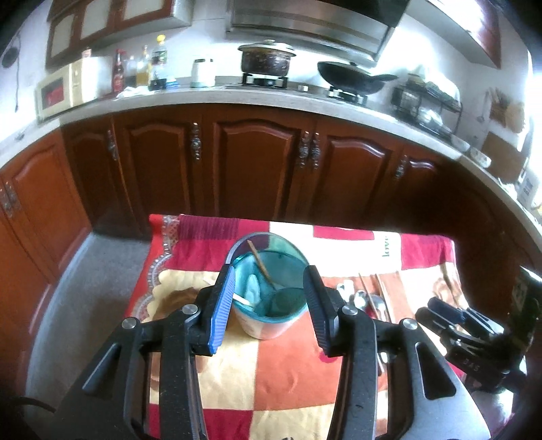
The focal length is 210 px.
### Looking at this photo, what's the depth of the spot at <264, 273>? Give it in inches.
11.9 inches

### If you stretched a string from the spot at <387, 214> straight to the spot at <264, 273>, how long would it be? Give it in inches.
33.8 inches

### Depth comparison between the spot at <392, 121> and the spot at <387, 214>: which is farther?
the spot at <387, 214>

